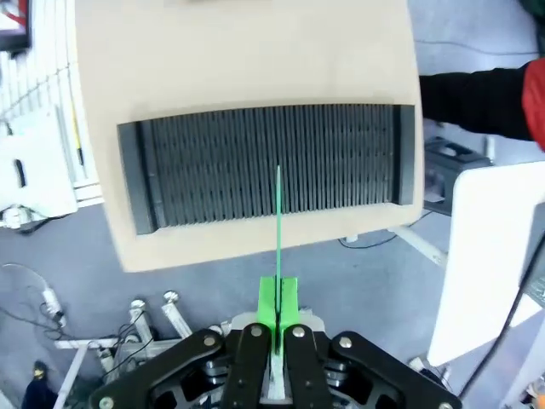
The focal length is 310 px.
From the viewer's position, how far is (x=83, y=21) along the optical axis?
1.224 feet

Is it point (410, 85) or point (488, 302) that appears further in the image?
point (488, 302)

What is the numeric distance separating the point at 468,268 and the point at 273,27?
0.715 meters

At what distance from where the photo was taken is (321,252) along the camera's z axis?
160.1cm

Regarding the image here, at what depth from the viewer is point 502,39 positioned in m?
1.336

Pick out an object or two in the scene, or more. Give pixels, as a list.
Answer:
- BCB (278, 221)

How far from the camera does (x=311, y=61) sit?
460mm

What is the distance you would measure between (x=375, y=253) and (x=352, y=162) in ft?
4.219

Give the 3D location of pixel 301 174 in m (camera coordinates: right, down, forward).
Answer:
(0.049, -0.063, 0.497)

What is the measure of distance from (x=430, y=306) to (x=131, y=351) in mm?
1975

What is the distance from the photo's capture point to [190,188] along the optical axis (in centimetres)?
47.4

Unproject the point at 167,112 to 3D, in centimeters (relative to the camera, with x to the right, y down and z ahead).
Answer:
(-16.9, -16.1, 45.3)

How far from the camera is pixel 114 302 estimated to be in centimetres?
151.3

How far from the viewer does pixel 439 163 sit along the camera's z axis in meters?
1.196

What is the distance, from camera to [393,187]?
0.519 meters

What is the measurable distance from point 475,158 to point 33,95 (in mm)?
1582

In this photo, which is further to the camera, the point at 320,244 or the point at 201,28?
the point at 320,244

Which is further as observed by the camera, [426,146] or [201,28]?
[426,146]
